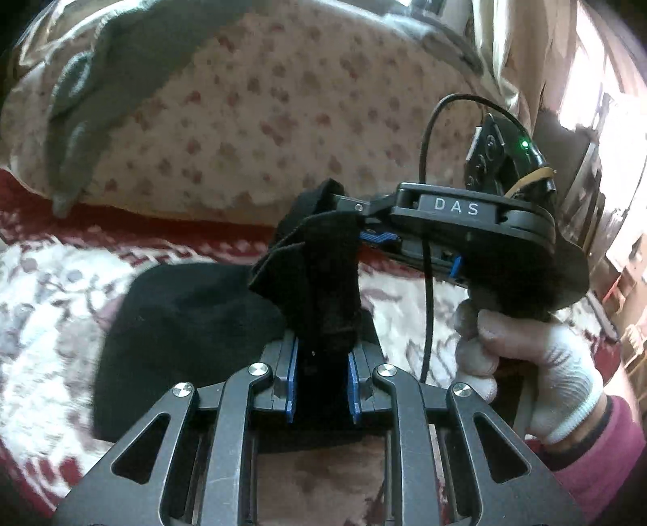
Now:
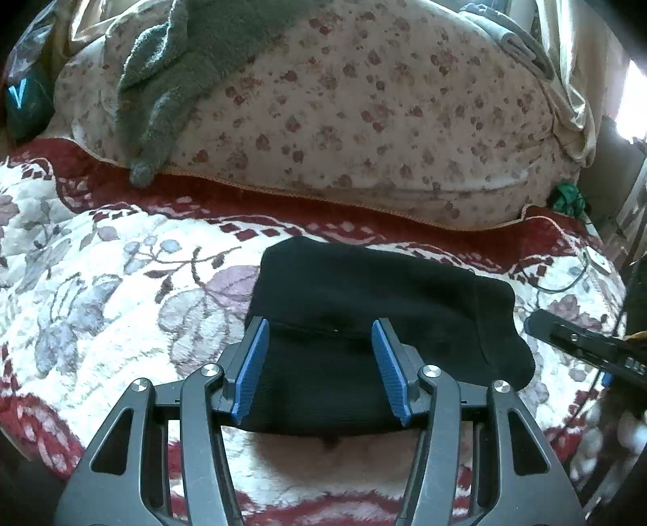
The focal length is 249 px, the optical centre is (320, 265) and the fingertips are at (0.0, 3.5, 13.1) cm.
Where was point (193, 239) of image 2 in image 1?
[94, 269]
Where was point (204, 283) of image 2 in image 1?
[94, 311]
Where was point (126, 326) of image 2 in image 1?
[35, 352]
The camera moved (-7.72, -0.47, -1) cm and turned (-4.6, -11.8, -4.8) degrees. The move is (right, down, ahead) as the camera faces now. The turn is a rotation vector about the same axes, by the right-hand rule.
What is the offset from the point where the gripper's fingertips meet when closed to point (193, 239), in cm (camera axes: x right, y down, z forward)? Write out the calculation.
Same point in image 1: (94, 269)
Lens distortion: too large to triangulate
Estimated depth ≈ 27.9 cm
Right of the camera ≈ -15.7 cm
Down from the camera ≈ -3.2 cm
From the fingertips = (right, down, depth) - fingertips = (-15.7, -3.2, 27.9) - (0.0, 3.5, 13.1) = (-15.7, -6.7, 14.8) cm
Would closing now pinch that exact spot? no
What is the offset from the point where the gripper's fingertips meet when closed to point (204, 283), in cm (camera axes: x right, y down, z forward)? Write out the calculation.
Same point in image 1: (94, 311)
Lens distortion: too large to triangulate
Estimated depth ≈ 23.1 cm
Right of the camera ≈ -11.7 cm
Down from the camera ≈ 1.9 cm
From the fingertips = (right, down, depth) - fingertips = (-11.7, 1.9, 23.1) - (0.0, 3.5, 13.1) = (-11.7, -1.6, 10.0) cm
Would closing now pinch that exact spot? no
